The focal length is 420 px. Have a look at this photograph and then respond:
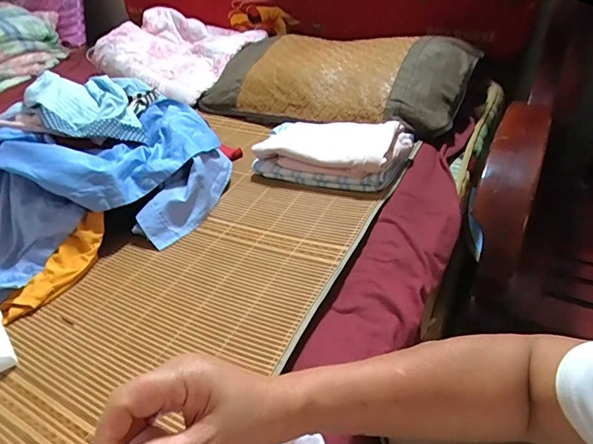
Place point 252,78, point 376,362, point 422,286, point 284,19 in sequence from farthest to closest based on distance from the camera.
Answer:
1. point 284,19
2. point 252,78
3. point 422,286
4. point 376,362

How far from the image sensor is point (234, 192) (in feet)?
2.652

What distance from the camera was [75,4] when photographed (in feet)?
5.000

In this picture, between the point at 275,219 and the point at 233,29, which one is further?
the point at 233,29

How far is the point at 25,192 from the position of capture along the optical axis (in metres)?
0.684

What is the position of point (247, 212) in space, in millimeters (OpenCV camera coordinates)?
(-87, -17, 742)

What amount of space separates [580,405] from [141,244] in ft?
2.030

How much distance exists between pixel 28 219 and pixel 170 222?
0.727 feet

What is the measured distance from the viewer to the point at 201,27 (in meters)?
1.360

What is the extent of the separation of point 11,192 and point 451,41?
905mm

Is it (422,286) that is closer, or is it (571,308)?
(422,286)

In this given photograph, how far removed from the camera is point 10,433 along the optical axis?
0.450 metres

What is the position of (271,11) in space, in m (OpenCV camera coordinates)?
(-0.074, -0.631, 1.251)

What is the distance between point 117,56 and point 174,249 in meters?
0.831

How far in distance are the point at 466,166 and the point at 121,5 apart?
145.6 cm

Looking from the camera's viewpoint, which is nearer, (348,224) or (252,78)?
(348,224)

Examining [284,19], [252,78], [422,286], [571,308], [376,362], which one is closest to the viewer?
[376,362]

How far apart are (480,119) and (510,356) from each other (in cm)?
64.7

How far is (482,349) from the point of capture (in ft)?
1.152

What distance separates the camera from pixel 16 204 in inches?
27.36

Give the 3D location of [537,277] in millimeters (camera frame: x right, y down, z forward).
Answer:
(405, 94, 705)

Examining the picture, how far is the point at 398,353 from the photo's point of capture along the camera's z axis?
343mm

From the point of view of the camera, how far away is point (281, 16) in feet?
4.073
